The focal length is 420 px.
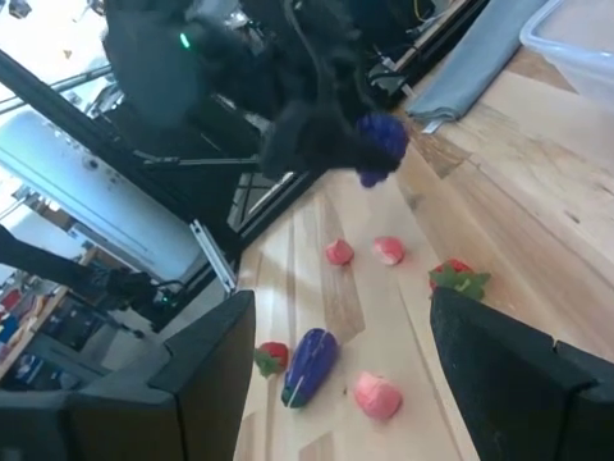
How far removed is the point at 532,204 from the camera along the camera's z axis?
0.322m

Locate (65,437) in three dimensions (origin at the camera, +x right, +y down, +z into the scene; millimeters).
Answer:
(-21, 18, 36)

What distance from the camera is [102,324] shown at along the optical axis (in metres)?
3.706

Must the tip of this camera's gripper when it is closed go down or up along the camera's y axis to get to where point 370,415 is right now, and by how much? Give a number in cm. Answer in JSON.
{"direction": "down", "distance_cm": 11.2}

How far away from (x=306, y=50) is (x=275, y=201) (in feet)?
1.548

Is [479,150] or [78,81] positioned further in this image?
[78,81]

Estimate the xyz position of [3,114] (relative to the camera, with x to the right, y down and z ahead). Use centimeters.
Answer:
(-263.5, -100.4, 357.3)

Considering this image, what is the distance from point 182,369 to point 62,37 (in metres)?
4.510

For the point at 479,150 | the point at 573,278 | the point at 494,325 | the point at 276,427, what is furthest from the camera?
the point at 479,150

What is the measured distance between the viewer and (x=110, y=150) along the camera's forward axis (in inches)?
27.52

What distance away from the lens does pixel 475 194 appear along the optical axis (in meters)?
0.384

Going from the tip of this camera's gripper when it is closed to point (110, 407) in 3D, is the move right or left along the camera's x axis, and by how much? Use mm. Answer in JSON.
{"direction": "left", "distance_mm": 30}

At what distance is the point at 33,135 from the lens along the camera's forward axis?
352.9 cm

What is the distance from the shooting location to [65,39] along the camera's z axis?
3657 millimetres

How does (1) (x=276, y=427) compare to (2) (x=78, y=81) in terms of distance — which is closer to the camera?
(1) (x=276, y=427)

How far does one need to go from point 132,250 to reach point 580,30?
13.370 feet

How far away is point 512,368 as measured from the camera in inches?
2.78

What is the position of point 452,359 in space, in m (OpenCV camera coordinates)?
(0.032, 0.029, 0.093)

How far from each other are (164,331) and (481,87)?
2.450 ft

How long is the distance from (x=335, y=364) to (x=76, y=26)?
4.345 m

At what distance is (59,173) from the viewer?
3.627 meters

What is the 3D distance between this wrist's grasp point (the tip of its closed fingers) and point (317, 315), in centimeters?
35.4

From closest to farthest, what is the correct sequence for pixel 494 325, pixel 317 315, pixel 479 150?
1. pixel 494 325
2. pixel 479 150
3. pixel 317 315

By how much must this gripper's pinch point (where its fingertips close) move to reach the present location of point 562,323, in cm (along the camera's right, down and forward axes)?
(14.1, 3.6, 13.6)

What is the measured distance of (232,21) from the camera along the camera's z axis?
0.337 meters

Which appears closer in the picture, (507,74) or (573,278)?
(573,278)
